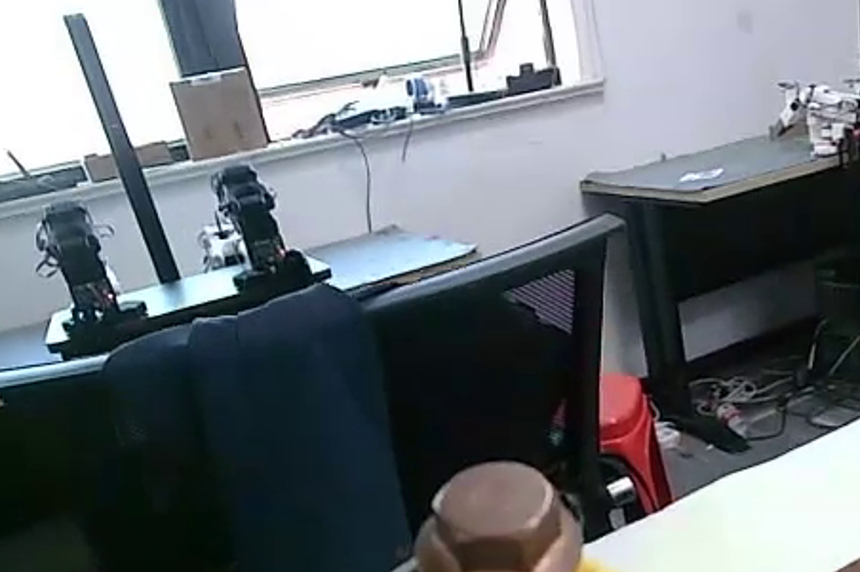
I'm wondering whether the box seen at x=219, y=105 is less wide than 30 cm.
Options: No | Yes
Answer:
Yes
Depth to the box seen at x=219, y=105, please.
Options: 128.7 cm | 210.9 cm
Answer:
210.9 cm
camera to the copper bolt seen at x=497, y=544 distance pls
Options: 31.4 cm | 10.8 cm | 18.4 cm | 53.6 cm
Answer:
10.8 cm
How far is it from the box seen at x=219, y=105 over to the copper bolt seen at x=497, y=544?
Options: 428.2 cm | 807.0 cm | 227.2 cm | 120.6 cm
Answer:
227.2 cm
